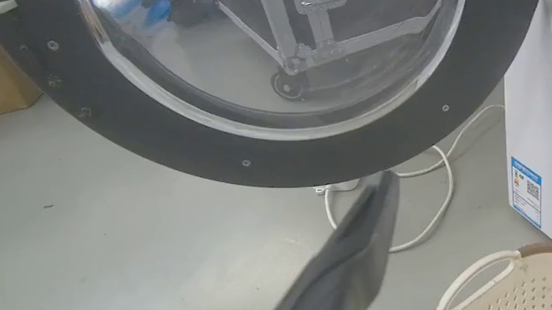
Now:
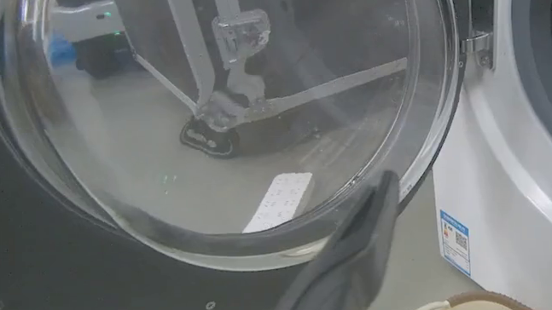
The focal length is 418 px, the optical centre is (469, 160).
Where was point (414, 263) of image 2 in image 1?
[481, 211]
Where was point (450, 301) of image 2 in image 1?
[521, 251]
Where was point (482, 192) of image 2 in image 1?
out of view
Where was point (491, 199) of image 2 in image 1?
out of view
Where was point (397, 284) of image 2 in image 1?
[463, 232]
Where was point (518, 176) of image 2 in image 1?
out of view
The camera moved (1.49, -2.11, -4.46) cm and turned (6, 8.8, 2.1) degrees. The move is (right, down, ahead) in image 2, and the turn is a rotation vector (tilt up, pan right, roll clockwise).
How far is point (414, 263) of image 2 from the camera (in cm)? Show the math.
Same point in image 1: (481, 211)
Lens distortion: small
With the camera's turn undone = (481, 211) rotated by (-6, -8.8, -2.1) degrees = (419, 257)
Shift in y = 257 − 263 = -6 px, too small to triangulate
Depth by eye ≈ 78.7 cm
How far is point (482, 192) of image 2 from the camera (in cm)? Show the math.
Same point in image 1: out of view, so can't triangulate
Depth by eye ≈ 58.7 cm
